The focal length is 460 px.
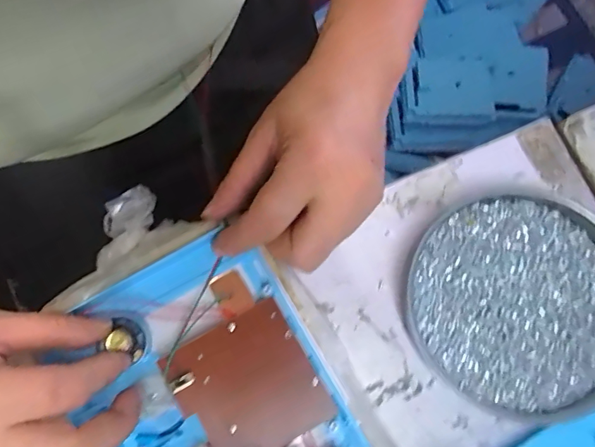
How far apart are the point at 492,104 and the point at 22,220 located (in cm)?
80.9

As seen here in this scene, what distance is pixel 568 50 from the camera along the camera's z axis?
3.647ft

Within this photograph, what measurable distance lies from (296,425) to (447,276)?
0.134 metres

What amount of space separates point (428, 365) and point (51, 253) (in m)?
0.343

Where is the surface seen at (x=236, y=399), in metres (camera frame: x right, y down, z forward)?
(-0.033, 0.096, 0.242)

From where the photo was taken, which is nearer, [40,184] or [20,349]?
[20,349]

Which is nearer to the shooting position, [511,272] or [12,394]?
[12,394]

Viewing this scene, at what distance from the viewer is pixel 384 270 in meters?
0.307

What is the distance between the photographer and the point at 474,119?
906 millimetres

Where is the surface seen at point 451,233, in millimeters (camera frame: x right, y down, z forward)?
(97, 8, 304)

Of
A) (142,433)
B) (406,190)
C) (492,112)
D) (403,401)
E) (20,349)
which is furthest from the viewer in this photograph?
(492,112)

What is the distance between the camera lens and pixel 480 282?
0.987 feet

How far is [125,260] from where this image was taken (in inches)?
10.31

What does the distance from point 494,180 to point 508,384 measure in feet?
0.431

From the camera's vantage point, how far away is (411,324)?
298 mm

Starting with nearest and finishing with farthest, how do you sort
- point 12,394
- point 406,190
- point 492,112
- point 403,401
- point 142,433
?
1. point 12,394
2. point 142,433
3. point 403,401
4. point 406,190
5. point 492,112

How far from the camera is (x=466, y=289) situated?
301 mm

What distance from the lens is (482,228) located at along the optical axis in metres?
0.307

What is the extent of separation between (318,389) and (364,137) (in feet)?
0.460

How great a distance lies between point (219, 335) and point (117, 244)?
0.277 feet

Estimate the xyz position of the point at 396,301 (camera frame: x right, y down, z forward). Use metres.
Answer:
(0.063, 0.051, 0.302)

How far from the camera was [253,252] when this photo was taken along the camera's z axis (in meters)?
0.269

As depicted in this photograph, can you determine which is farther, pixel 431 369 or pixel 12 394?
pixel 431 369
